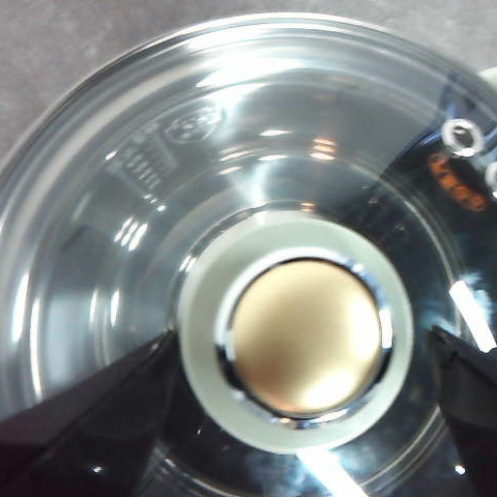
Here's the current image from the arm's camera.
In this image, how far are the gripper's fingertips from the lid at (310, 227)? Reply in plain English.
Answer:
The lid at (310, 227) lies roughly 35 mm from the fingertips.
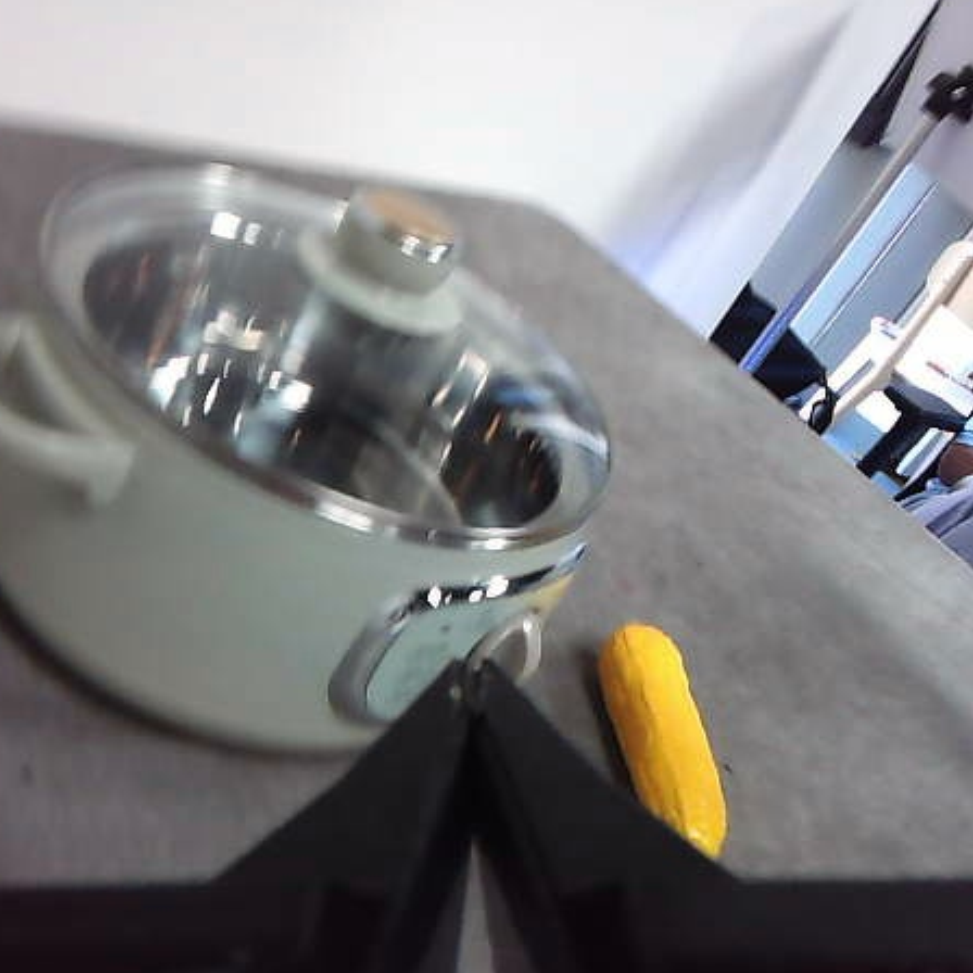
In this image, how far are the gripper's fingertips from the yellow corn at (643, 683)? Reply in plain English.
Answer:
The yellow corn at (643, 683) lies roughly 396 mm from the fingertips.
